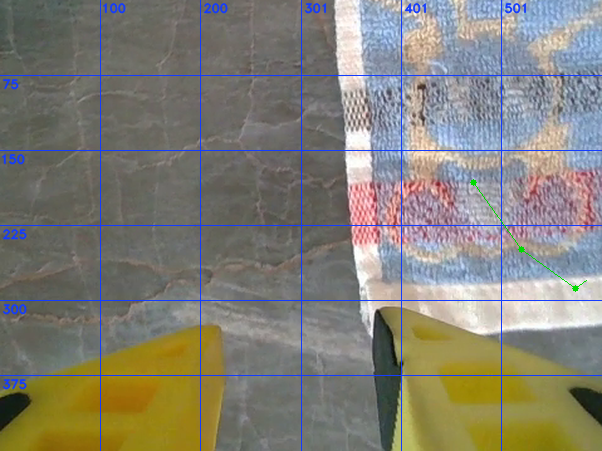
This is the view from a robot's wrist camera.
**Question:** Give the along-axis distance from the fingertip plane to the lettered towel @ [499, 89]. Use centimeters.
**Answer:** Roughly 5.0 centimeters

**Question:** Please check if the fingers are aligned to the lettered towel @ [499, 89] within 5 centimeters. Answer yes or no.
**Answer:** No

